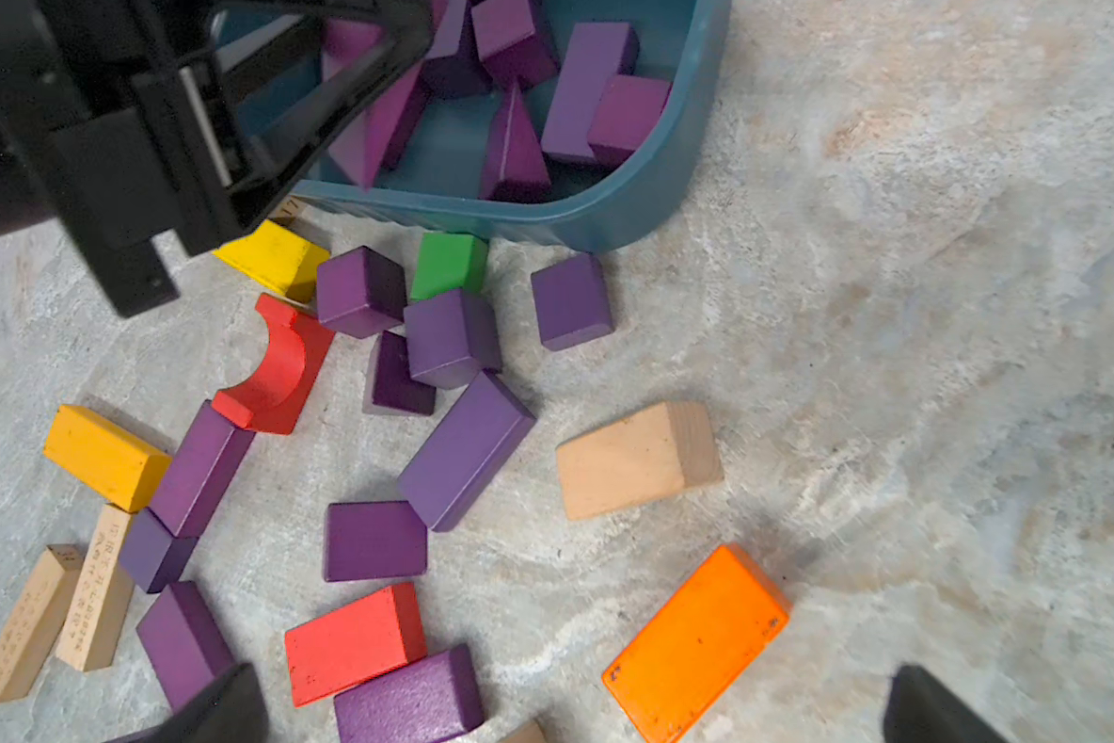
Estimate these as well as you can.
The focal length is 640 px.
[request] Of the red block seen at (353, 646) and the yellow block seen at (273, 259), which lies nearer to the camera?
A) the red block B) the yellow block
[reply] A
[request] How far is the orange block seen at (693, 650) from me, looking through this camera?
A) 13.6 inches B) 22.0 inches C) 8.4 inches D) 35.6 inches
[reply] C
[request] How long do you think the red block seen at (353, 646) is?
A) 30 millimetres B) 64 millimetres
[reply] B
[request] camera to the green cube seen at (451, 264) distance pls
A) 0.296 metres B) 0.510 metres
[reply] A
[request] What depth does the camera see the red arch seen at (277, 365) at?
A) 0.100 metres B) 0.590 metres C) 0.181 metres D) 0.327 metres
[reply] D
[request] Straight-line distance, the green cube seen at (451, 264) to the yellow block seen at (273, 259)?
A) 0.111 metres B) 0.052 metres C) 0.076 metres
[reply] A
